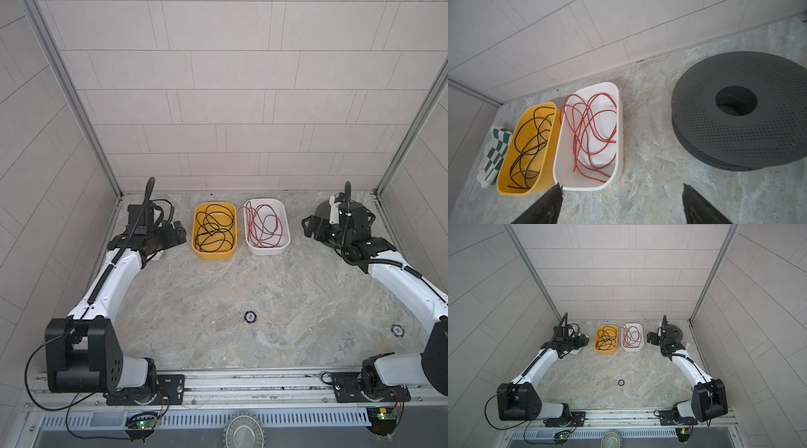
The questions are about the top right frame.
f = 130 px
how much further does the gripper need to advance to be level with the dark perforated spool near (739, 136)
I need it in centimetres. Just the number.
9.6
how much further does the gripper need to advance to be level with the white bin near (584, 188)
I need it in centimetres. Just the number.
10.3
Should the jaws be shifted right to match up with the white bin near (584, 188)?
no
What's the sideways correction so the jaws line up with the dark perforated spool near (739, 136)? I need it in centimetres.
18.0 to the right
